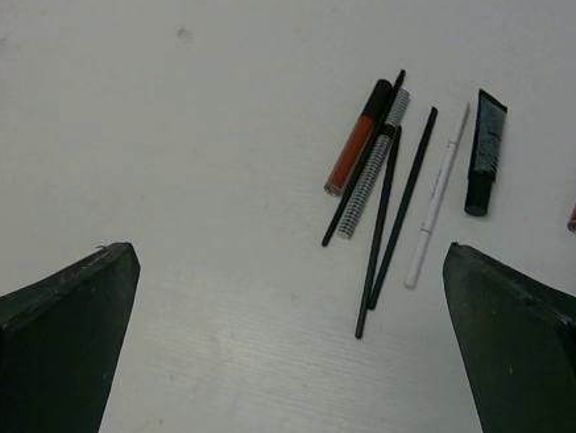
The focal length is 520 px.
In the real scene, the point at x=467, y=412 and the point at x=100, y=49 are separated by 42.3cm, point to point.
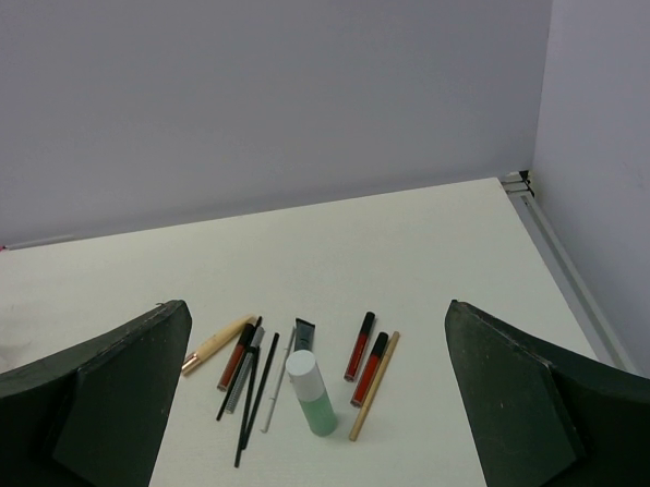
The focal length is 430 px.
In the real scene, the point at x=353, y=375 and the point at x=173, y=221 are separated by 56.6cm, point to point.
